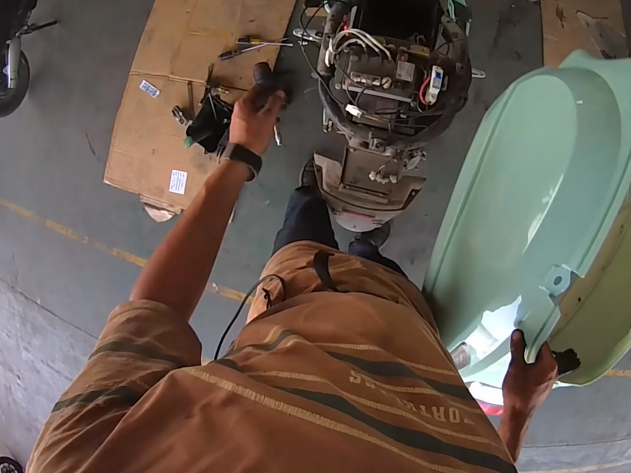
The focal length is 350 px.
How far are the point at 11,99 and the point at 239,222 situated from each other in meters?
1.754

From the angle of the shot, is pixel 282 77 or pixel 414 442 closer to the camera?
pixel 414 442

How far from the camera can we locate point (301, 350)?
0.859ft

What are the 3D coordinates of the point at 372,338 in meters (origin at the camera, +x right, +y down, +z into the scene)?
(0.054, 0.097, 0.324)

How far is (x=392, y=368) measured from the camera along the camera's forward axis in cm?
29.8

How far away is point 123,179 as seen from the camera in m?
1.519

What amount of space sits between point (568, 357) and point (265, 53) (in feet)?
4.978

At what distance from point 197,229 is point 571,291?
836 mm

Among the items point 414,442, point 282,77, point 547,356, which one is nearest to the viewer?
point 414,442

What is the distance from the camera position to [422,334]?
35.3 centimetres

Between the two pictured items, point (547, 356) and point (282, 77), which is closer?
point (547, 356)

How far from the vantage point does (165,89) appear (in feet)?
4.728

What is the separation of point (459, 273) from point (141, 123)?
1.526m

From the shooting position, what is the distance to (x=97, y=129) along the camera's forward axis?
4.947 ft

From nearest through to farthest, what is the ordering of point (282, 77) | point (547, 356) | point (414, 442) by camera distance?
point (414, 442)
point (547, 356)
point (282, 77)

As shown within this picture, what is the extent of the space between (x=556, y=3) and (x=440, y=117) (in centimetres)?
144.5

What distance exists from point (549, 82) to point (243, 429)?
22.47 inches

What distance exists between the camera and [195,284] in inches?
16.33

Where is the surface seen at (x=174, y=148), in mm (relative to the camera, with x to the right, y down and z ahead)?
(-629, -387, 1448)

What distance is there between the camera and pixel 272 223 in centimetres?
151.9

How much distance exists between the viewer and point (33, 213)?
1674 mm

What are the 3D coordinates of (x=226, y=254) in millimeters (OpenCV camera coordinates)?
(-394, 80, 1531)
